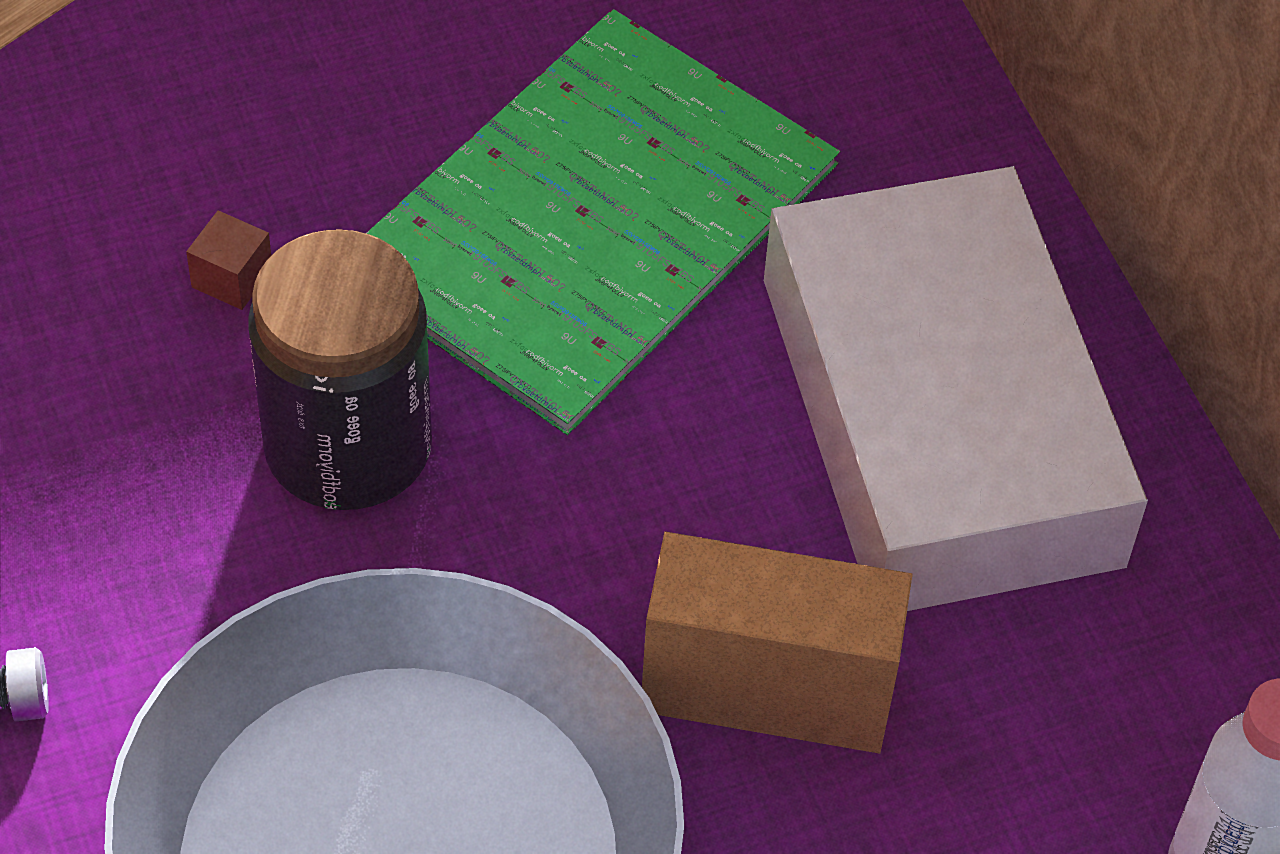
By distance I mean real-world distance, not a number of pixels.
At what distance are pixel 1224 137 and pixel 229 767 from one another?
51.6cm

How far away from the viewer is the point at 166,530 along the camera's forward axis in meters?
1.386

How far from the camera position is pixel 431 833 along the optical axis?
4.267 feet

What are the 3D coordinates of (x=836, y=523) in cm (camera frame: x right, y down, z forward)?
(9.1, 4.5, 140.0)

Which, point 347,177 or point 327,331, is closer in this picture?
point 327,331

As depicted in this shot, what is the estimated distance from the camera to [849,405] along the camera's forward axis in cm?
136.7

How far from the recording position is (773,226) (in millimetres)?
1433

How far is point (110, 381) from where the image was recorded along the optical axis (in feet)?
4.697

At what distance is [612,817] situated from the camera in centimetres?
130.7

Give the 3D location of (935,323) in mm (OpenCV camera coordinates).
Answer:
(136, -48, 1394)

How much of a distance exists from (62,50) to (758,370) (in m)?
0.400

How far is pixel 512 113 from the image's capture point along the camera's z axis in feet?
4.981

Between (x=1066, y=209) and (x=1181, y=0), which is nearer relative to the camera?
(x=1181, y=0)

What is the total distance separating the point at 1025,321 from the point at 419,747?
1.116 ft

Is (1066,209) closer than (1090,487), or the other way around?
(1090,487)

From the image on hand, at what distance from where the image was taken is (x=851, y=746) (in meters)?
1.332

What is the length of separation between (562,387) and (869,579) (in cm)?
21.0
